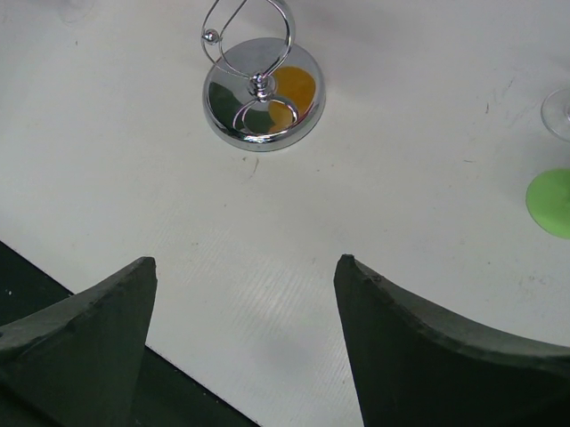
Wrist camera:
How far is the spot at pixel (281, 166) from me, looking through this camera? approx. 44.4 centimeters
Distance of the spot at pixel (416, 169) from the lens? approx. 43.6 centimeters
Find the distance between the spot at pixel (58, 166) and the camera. approx. 45.9 centimeters
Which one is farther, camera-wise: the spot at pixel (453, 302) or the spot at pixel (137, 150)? the spot at pixel (137, 150)
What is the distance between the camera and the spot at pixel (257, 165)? approx. 44.6 centimeters
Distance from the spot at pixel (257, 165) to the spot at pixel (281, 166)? approx. 2.8 centimeters
